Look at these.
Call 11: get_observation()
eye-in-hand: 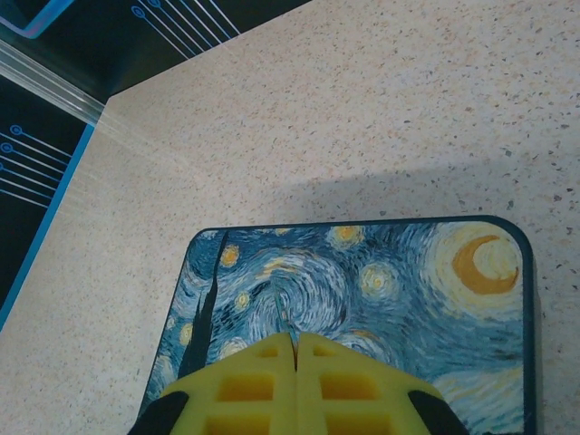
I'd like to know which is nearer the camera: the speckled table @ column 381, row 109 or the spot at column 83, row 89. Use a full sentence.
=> Out of the speckled table @ column 381, row 109 and the spot at column 83, row 89, closest to the camera is the speckled table @ column 381, row 109.
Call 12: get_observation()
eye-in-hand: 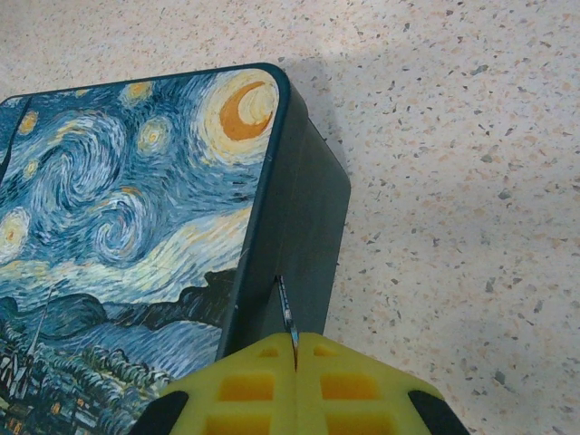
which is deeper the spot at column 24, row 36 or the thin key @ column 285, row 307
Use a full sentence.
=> Given the spot at column 24, row 36 and the thin key @ column 285, row 307, the farther one from the lens is the spot at column 24, row 36.
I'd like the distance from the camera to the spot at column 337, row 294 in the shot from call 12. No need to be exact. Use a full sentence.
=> From the lens, the spot at column 337, row 294 in the shot from call 12 is about 16 cm away.
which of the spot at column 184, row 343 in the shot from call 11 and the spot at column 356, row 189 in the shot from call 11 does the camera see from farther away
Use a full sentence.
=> Of the spot at column 184, row 343 in the shot from call 11 and the spot at column 356, row 189 in the shot from call 11, the one farther from the camera is the spot at column 356, row 189 in the shot from call 11.
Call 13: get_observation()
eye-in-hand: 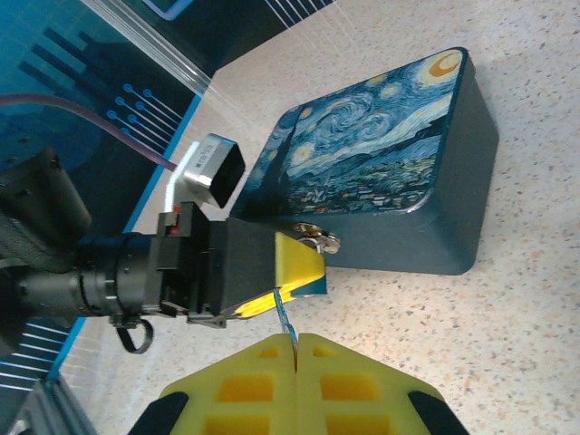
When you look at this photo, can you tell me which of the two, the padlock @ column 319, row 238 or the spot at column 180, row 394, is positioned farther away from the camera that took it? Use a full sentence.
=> Of the pair the padlock @ column 319, row 238 and the spot at column 180, row 394, the one farther out is the padlock @ column 319, row 238.
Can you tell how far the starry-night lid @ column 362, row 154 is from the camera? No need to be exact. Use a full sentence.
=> The starry-night lid @ column 362, row 154 appears at a camera distance of 23 cm.
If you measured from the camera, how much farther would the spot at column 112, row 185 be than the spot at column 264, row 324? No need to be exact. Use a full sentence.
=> Compared with the spot at column 264, row 324, the spot at column 112, row 185 is farther from the lens by 44 cm.
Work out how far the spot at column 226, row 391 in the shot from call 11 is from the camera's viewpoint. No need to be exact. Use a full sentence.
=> The spot at column 226, row 391 in the shot from call 11 appears at a camera distance of 7 cm.
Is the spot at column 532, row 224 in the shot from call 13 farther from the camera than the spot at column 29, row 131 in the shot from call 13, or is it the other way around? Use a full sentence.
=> In terms of distance to the camera, between the spot at column 532, row 224 in the shot from call 13 and the spot at column 29, row 131 in the shot from call 13 the larger belongs to the spot at column 29, row 131 in the shot from call 13.
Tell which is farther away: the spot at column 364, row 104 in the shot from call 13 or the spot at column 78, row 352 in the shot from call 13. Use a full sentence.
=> Out of the spot at column 364, row 104 in the shot from call 13 and the spot at column 78, row 352 in the shot from call 13, the one further from the camera is the spot at column 78, row 352 in the shot from call 13.
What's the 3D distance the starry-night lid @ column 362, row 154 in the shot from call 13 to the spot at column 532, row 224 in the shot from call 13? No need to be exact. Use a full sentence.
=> The starry-night lid @ column 362, row 154 in the shot from call 13 and the spot at column 532, row 224 in the shot from call 13 sit about 11 cm from each other.
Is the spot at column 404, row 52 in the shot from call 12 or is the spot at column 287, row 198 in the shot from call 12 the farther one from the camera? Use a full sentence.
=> Ranking the spot at column 404, row 52 in the shot from call 12 and the spot at column 287, row 198 in the shot from call 12 by depth, the farther comes out as the spot at column 404, row 52 in the shot from call 12.
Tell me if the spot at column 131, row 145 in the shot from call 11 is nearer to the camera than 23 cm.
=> No.
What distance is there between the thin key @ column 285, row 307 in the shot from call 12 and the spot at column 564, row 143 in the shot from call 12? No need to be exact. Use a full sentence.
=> The 3D distance between the thin key @ column 285, row 307 in the shot from call 12 and the spot at column 564, row 143 in the shot from call 12 comes to 13 cm.
